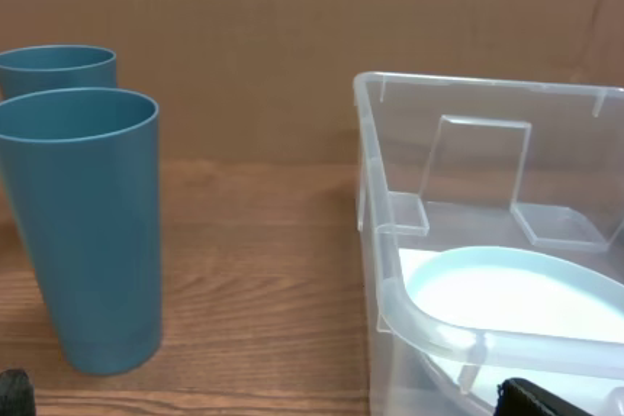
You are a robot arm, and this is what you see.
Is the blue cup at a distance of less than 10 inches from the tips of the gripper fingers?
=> yes
